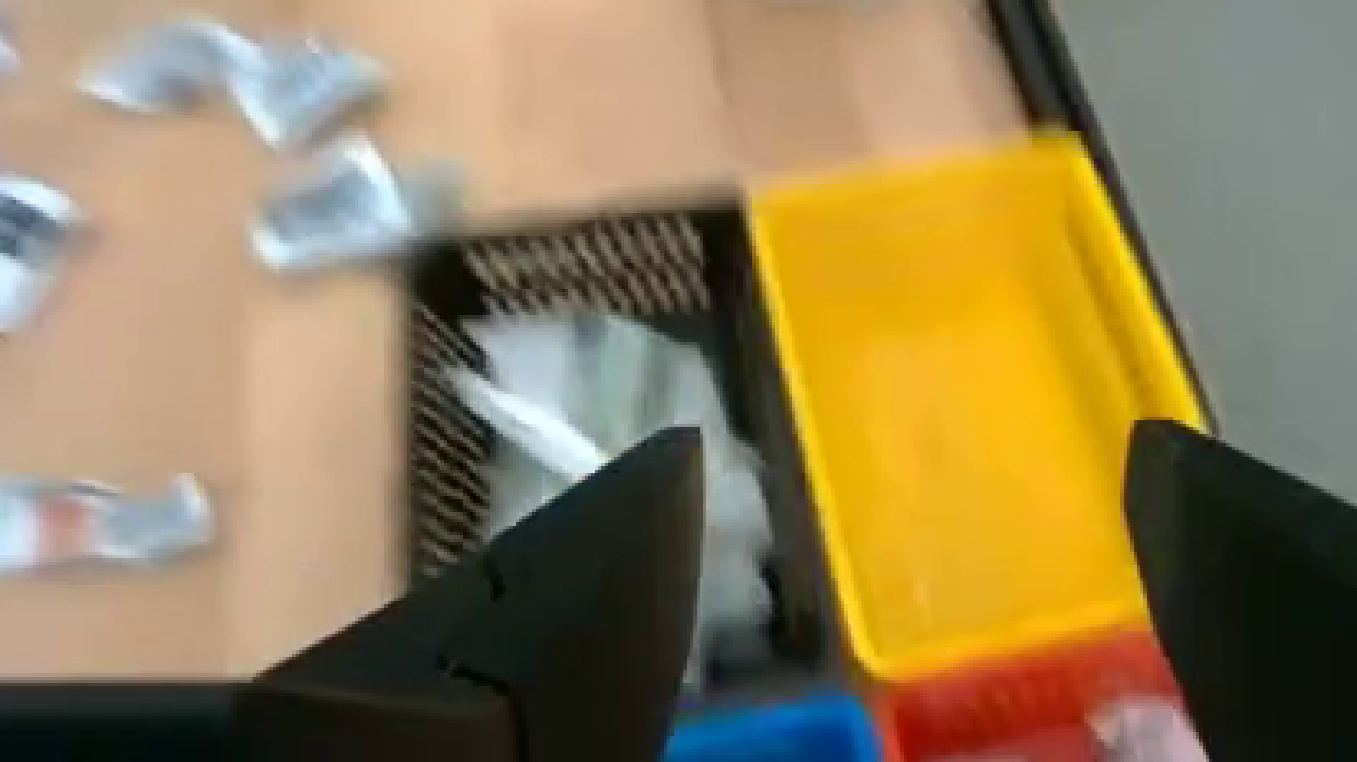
Estimate the silvery packet at <349, 211>'s real width, not how big it looks in the image. In centimetres, please. -> 7.4 cm.
distance from camera to the silvery packet at <349, 211>? In centimetres, please. -> 40.2 cm.
